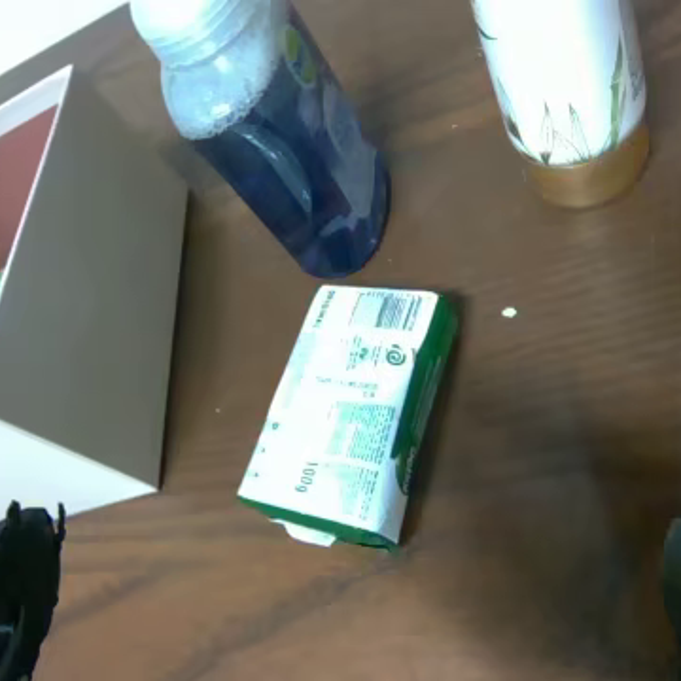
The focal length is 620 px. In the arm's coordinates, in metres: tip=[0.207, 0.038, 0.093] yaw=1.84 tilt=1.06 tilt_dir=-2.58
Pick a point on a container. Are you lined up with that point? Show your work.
Container: at (254, 95)
Going straight down, the gripper lands at: (527, 639)
Gap right in the image ≈ -0.048 m
Gap up in the image ≈ 0.163 m
Image right, in the arm's axes = (cos(yaw), sin(yaw)) = (cos(1.84), sin(1.84)) = (-0.266, 0.964)
Image up, in the arm's axes = (-sin(yaw), cos(yaw)) = (-0.964, -0.266)
Move = gap right · image right + gap up · image up = -0.048 · (-0.266, 0.964) + 0.163 · (-0.964, -0.266) = (-0.144, -0.090) m
Goal = tip + move = (0.207, 0.038) + (-0.144, -0.090) = (0.063, -0.052) m
Length of the move = √((-0.144)² + (-0.090)²) = 0.170 m
Lined up (within 0.02 m)? 0.170 ≥ 0.02, so no
